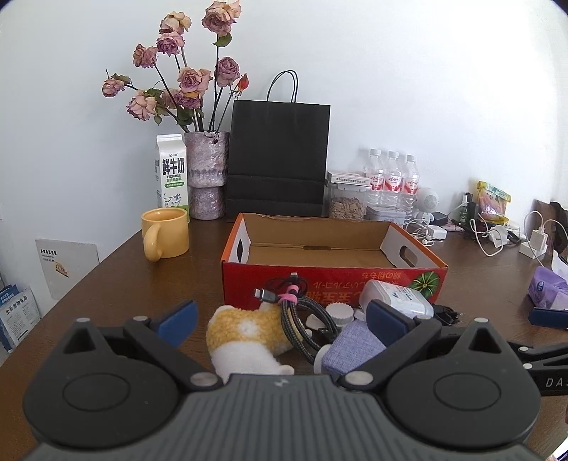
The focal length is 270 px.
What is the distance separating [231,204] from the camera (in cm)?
69.1

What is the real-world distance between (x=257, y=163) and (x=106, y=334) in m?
0.622

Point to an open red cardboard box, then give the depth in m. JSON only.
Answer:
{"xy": [437, 264], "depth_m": 0.363}

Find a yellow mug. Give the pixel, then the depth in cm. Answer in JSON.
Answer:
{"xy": [165, 232], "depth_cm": 45.1}

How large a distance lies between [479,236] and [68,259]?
158.1cm

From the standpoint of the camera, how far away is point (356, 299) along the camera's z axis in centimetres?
34.6

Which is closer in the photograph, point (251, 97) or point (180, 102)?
point (180, 102)

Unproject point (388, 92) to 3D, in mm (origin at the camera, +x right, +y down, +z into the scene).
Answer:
(328, -445, 683)

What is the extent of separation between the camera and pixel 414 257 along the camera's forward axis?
43.7 centimetres

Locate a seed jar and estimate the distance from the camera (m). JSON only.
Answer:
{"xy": [346, 200], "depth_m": 0.689}

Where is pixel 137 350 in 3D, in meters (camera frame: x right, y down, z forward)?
(-0.049, 0.039, 0.075)

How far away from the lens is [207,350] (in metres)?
0.268

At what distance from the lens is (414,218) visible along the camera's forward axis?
2.583 ft

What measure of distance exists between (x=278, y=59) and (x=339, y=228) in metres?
0.529

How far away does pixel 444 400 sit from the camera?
44 mm

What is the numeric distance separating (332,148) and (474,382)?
2.526 ft

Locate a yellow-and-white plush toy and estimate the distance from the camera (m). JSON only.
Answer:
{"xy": [245, 337], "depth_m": 0.226}

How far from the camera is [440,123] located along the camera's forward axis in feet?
2.331

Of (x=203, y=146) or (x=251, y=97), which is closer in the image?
(x=203, y=146)

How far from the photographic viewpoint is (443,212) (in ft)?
2.686

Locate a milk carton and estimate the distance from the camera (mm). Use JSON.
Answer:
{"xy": [171, 176], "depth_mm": 602}

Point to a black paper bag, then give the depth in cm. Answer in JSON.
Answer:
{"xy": [279, 156], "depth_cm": 65.1}

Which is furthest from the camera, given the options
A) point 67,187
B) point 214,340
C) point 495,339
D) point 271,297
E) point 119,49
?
point 67,187
